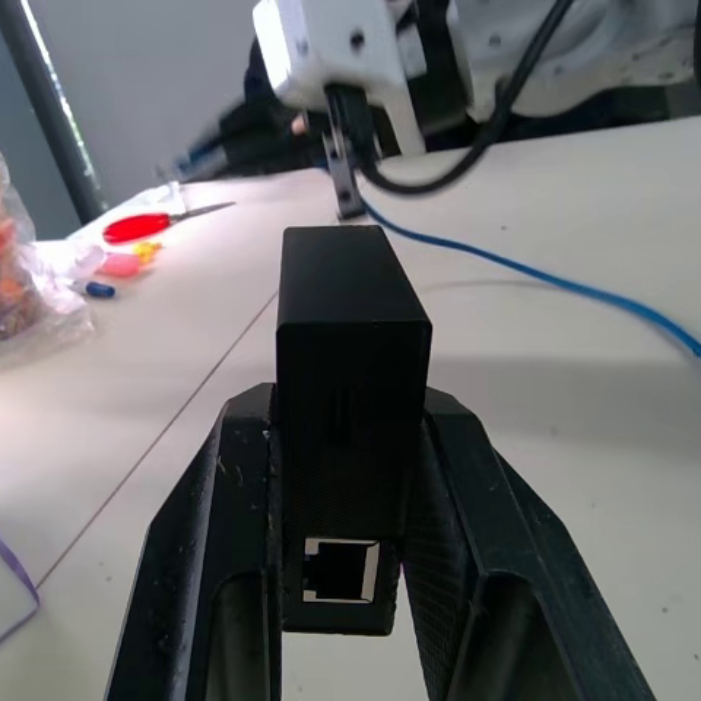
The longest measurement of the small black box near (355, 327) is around 71 millimetres.
